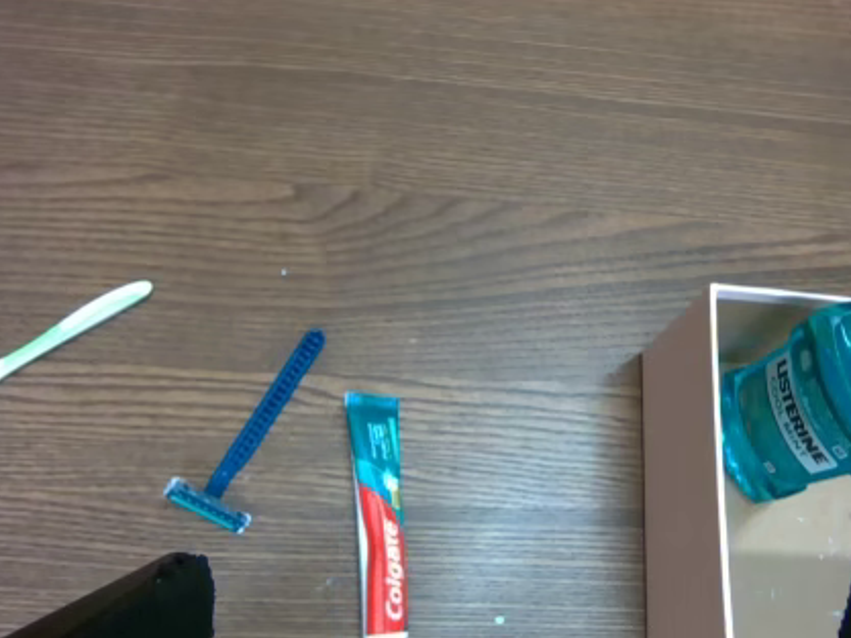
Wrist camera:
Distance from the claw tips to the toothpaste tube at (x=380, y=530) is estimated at 25.3 cm.
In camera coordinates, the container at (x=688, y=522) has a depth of 31.0 cm.
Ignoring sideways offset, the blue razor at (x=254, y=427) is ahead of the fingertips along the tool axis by 23.1 cm.
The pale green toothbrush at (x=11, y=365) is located 36.8 cm from the end effector's fingertips.
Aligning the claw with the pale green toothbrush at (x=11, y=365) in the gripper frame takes 27.0 cm left and 8.3 cm down.
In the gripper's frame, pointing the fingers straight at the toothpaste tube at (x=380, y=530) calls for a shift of 7.2 cm left and 15.2 cm down.
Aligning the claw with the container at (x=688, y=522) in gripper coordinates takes 7.7 cm right and 13.3 cm down.
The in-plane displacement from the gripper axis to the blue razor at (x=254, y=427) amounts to 14.5 cm left and 11.7 cm down.
